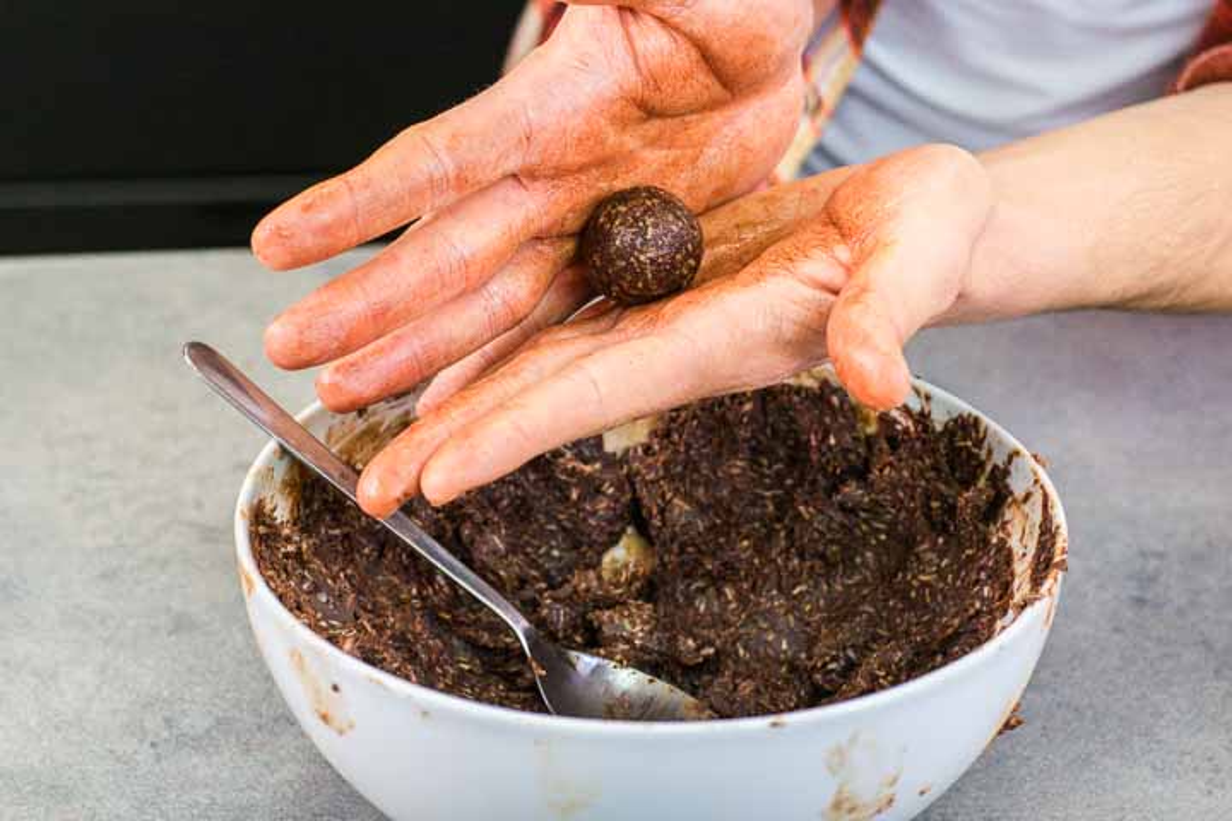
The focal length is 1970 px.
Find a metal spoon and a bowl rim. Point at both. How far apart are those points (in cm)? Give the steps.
Metal spoon: at (548, 661), depth ≈ 54.6 cm
Bowl rim: at (645, 727), depth ≈ 45.1 cm
Difference in the image plane ≈ 2.6 cm
Depth difference = 54.6 - 45.1 = 9.5 cm
Distance = √(difference in the image plane² + depth difference²) = √(2.6² + 9.5²) = 9.8 cm
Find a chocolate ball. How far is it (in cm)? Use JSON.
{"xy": [640, 245], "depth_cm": 56.7}
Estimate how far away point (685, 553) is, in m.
0.611
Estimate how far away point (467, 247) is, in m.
0.566
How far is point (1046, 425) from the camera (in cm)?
70.7
